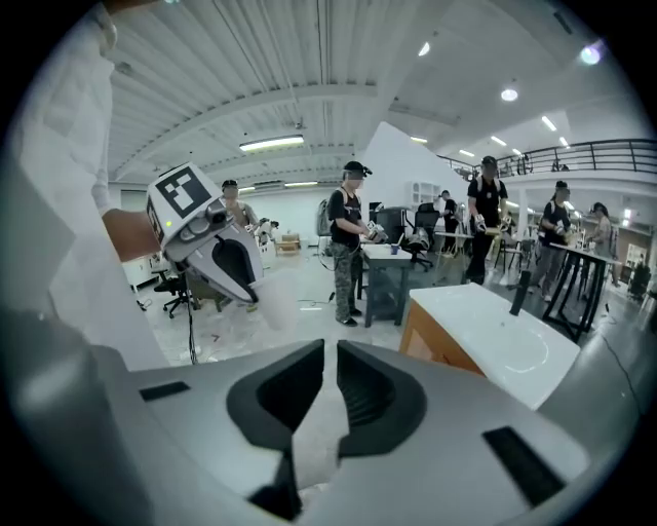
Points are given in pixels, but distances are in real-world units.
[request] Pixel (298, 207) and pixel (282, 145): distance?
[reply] Close to 208 centimetres.
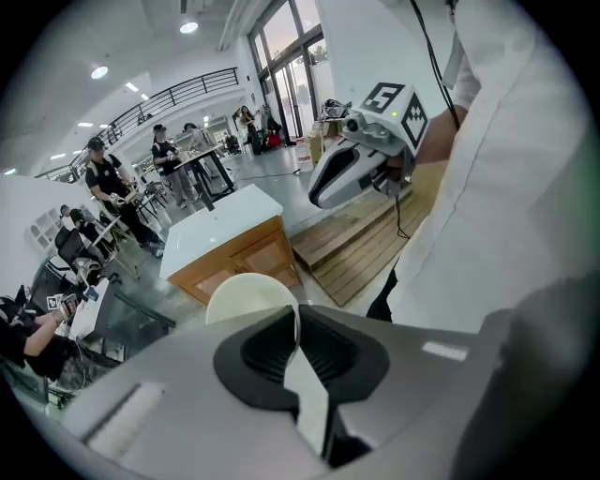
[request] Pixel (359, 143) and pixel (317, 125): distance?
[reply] Close to 267 centimetres.
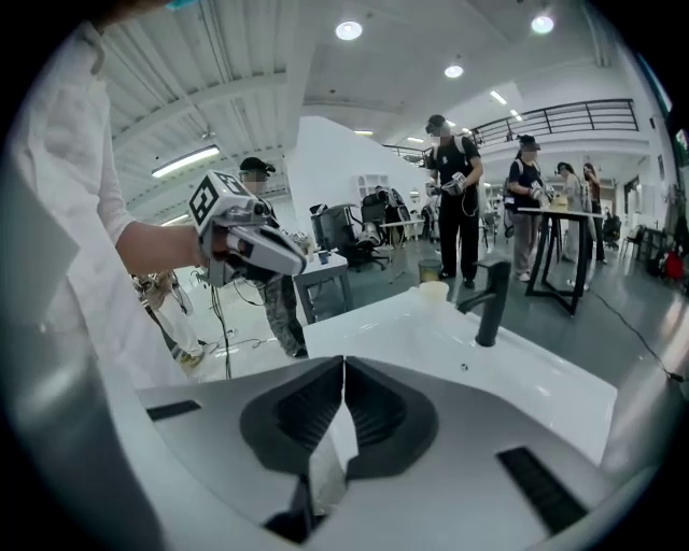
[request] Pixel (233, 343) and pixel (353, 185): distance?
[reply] Close to 377 centimetres.
